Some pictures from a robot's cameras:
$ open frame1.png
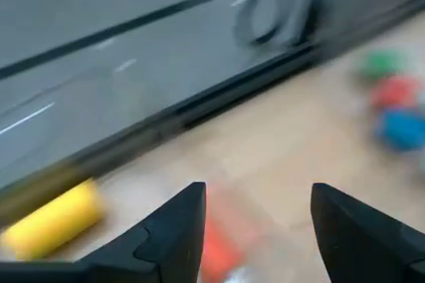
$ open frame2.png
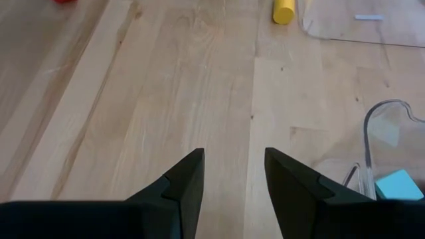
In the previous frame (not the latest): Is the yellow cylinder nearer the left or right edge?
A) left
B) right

A) left

